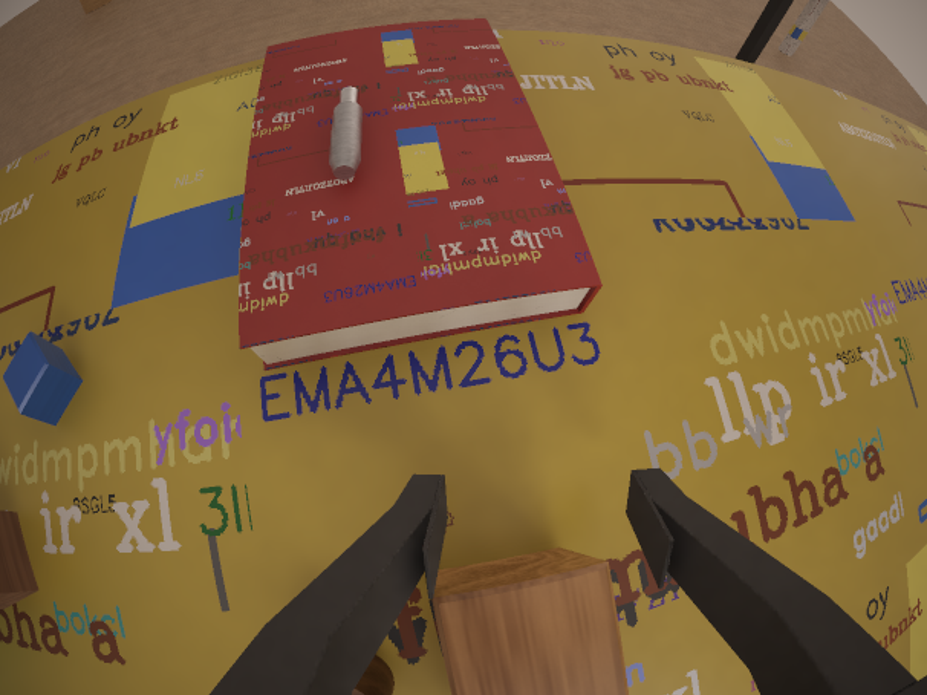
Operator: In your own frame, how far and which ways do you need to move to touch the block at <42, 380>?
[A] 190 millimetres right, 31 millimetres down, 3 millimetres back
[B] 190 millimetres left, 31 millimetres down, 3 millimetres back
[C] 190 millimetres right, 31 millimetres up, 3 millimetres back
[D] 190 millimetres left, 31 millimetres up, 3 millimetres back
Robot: D
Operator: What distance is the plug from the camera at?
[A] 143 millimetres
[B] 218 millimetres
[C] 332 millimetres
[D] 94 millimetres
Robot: A
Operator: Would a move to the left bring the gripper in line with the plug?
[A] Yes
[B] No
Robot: A
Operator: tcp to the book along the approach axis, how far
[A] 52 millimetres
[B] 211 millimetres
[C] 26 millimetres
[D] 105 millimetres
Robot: A
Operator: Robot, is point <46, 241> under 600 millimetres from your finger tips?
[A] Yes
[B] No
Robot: A
